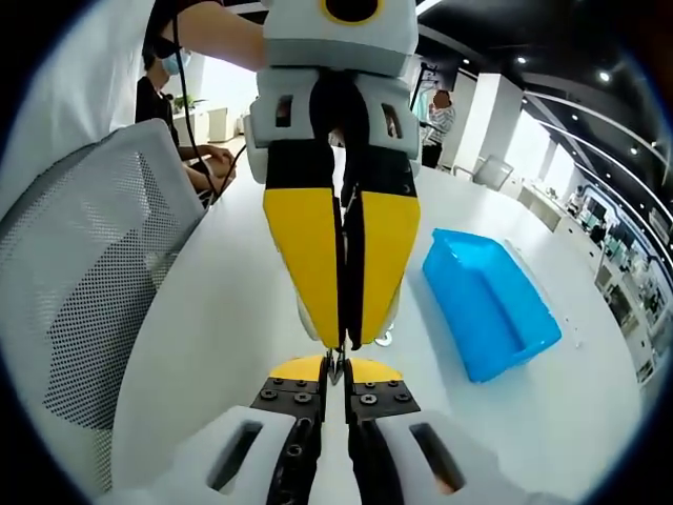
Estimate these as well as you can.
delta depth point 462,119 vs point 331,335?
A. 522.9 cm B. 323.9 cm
B
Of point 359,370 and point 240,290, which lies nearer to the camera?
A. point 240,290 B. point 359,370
B
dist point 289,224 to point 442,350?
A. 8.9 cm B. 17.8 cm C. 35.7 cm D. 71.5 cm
B
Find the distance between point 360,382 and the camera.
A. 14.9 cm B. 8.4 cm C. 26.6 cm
B
